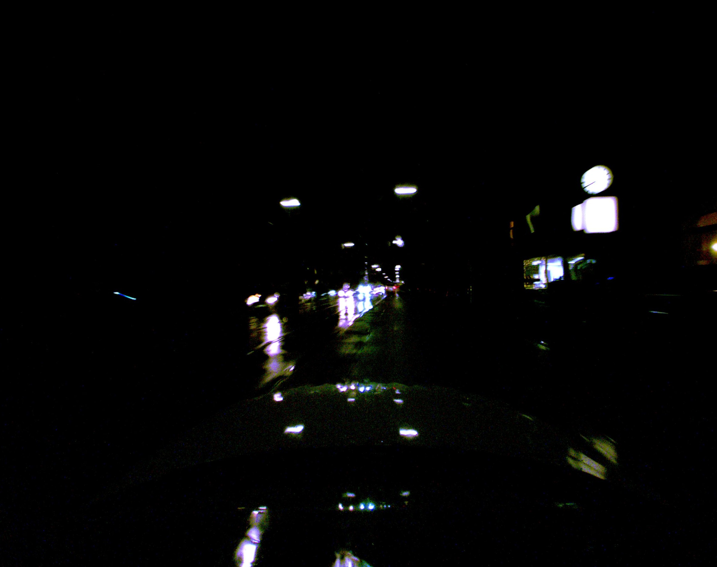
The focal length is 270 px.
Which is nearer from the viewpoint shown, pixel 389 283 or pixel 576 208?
pixel 576 208

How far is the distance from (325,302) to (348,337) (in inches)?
1325

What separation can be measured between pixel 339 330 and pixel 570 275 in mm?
15785

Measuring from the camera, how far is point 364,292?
55692 mm

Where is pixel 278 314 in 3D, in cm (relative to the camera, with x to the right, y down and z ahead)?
(-534, 201, 1689)

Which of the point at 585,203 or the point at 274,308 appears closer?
the point at 585,203

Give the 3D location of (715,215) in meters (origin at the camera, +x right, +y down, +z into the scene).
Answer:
(11.70, -2.16, 8.92)

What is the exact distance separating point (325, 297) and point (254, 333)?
29.7 m

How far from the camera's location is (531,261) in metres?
22.3

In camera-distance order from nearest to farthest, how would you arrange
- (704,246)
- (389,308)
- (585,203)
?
(585,203) < (704,246) < (389,308)

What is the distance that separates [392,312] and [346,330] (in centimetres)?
687

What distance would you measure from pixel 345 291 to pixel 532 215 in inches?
946

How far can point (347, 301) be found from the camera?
38.2 meters

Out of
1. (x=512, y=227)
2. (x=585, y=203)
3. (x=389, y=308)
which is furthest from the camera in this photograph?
(x=512, y=227)

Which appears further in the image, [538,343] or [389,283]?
[389,283]

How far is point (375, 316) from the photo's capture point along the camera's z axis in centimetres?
1395

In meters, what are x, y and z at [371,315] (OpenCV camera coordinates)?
(0.42, 1.73, 14.18)

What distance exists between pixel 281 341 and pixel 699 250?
16.3m

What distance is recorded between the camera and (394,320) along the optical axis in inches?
483

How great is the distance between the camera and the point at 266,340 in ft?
25.4

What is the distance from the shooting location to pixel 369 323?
11332 mm

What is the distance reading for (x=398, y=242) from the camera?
4914 cm

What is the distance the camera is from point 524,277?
22450mm
